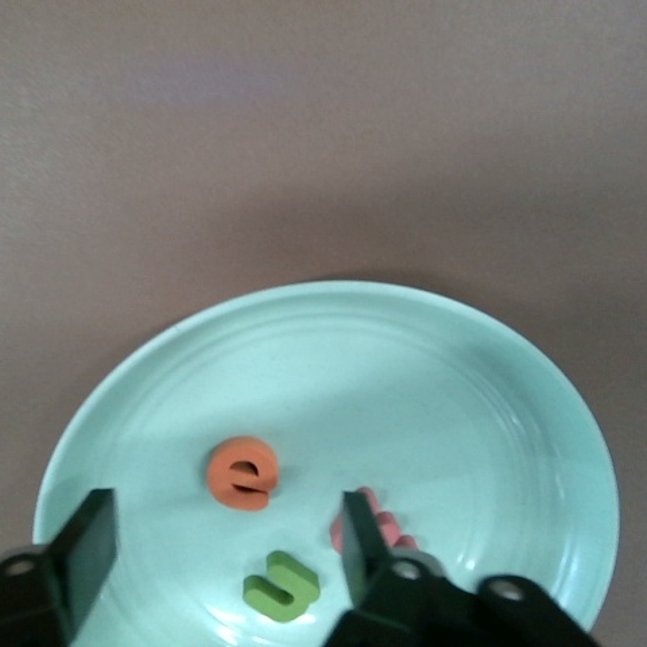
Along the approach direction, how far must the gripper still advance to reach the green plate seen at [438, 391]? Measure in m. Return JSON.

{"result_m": 0.021}

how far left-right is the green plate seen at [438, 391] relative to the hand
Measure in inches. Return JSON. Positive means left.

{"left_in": -2.8}

